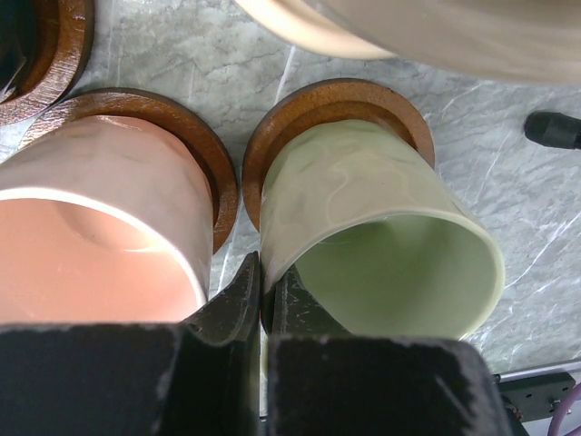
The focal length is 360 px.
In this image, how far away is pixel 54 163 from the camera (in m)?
0.106

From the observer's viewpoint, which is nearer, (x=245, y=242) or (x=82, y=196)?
(x=82, y=196)

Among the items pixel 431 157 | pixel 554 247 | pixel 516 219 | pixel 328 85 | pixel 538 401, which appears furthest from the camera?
pixel 538 401

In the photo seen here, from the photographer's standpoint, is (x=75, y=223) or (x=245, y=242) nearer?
(x=75, y=223)

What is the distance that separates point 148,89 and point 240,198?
73mm

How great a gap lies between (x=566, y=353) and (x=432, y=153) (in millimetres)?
297

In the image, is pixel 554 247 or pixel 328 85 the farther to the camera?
pixel 554 247

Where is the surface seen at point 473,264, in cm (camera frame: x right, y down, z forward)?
(7.2, 1.7, 13.7)

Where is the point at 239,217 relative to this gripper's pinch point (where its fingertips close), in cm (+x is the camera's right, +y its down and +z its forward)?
(-2.4, -1.9, 6.4)

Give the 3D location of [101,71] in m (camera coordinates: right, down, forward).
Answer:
(-0.087, -0.069, 0.163)

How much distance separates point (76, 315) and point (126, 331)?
0.146 meters

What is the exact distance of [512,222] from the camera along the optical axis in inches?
9.73

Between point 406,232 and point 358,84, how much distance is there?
77 mm

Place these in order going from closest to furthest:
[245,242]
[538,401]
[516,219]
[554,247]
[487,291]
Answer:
[487,291] → [245,242] → [516,219] → [554,247] → [538,401]

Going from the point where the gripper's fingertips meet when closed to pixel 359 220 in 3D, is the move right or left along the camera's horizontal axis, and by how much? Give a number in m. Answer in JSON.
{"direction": "right", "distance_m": 0.027}

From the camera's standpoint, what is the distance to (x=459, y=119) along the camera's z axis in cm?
20.1

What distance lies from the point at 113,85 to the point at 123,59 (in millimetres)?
14

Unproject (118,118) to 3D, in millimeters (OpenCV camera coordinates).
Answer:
(-75, -45, 155)

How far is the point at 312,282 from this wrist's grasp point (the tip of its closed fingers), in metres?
0.036

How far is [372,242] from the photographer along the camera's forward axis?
0.196 metres

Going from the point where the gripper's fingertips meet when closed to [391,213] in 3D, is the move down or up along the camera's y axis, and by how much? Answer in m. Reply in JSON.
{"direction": "up", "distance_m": 0.020}

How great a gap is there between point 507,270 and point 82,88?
0.303 meters

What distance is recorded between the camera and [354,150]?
14.4 cm

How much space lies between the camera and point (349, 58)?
0.538 ft

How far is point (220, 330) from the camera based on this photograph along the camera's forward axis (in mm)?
73

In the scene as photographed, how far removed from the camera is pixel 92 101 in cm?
16.2

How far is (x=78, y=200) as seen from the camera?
95 mm
